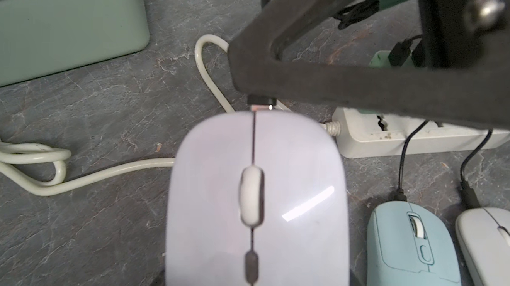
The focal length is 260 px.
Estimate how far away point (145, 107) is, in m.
0.260
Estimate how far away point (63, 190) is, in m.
0.212
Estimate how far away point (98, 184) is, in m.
0.227
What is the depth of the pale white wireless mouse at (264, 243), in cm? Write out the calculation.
True size ≈ 5.4 cm
Opposite edges: (164, 243), (349, 243)
Apparent size = 349 − 164 = 185 px
Depth = focal length × true size / apparent size = 260 × 5.4 / 185 = 7.6 cm
